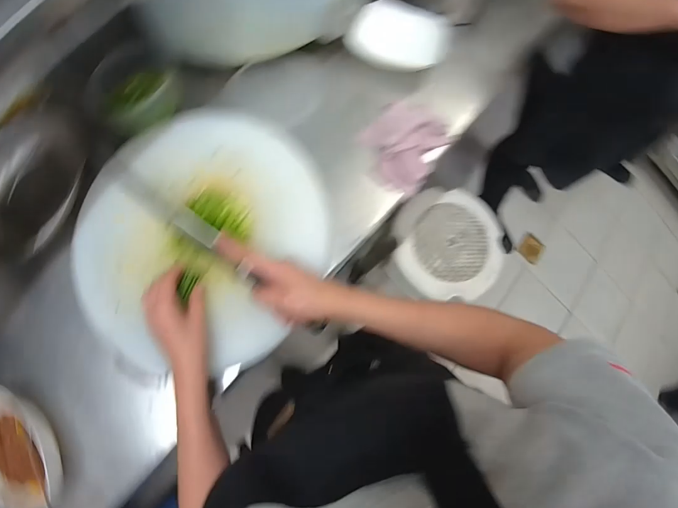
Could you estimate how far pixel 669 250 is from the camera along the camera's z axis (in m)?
1.443

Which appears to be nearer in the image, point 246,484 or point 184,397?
point 246,484

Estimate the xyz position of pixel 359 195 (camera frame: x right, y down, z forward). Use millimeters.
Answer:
(28, -78, 512)

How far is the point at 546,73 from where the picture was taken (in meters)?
0.875

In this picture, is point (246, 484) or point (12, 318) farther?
point (12, 318)

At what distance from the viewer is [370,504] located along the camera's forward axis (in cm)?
18.5

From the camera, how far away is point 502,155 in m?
1.164

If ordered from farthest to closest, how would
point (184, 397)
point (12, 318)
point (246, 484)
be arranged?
1. point (12, 318)
2. point (184, 397)
3. point (246, 484)

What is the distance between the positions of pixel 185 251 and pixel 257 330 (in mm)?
135

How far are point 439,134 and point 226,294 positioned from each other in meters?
0.386

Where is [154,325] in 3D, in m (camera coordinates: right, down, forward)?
(-0.218, 0.085, 0.415)

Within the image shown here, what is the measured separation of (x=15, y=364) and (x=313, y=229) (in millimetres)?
566

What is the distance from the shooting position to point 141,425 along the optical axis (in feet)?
1.411

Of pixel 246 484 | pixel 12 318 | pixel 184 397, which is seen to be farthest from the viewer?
pixel 12 318

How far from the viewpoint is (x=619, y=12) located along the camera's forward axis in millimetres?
493

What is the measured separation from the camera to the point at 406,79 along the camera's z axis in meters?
0.603

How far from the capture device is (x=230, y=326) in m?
0.472

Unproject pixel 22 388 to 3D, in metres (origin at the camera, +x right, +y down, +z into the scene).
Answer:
(-0.533, 0.230, 0.457)

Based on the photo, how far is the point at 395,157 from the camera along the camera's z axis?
0.530m

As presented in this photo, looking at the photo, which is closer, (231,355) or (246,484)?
(246,484)

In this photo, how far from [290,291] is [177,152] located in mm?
270

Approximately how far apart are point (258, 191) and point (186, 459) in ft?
1.140

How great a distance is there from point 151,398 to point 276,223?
28.9cm
